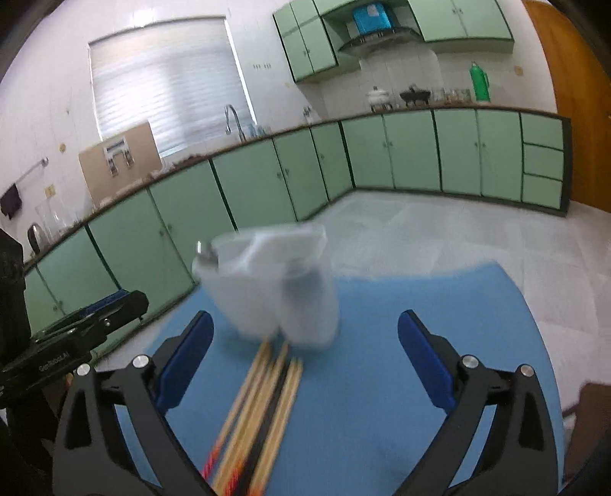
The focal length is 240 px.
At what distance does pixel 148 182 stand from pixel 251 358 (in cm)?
128.6

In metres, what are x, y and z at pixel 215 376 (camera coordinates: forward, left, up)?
(0.254, 0.116, -0.163)

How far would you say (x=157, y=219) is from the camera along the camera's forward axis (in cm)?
117.7

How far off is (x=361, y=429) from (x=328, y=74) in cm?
291.9

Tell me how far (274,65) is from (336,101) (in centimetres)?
90.1

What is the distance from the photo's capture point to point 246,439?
0.170 m

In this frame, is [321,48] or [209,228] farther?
[321,48]

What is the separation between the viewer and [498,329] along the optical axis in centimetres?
19.5

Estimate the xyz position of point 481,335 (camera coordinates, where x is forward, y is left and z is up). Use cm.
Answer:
(20.1, -20.2, -9.9)

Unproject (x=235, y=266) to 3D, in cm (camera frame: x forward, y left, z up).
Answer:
(22.4, 6.9, -1.6)

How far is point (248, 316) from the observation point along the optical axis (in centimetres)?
27.0

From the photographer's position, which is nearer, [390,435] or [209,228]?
[390,435]

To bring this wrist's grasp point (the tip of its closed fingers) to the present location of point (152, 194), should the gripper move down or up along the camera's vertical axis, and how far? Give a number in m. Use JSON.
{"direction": "up", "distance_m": 0.357}

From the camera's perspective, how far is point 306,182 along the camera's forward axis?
75.08 inches

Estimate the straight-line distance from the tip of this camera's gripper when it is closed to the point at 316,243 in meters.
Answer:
0.122

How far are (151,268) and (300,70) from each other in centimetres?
246.6

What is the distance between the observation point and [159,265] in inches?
48.49

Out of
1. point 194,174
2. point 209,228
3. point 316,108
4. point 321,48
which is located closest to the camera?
point 194,174

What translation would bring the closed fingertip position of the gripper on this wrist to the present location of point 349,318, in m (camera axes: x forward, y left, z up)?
(0.166, -0.055, -0.052)

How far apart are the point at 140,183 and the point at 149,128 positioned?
421 mm

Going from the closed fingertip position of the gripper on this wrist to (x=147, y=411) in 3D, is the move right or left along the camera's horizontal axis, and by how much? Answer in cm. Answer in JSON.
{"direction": "left", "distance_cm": 4.6}

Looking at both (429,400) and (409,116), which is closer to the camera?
(429,400)

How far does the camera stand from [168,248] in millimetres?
1259

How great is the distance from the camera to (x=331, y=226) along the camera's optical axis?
178.7 cm

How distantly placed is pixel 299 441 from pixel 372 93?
2.474 metres

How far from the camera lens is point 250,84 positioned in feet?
6.226

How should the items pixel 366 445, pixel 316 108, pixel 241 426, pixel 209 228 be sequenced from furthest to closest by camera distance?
pixel 316 108
pixel 209 228
pixel 241 426
pixel 366 445
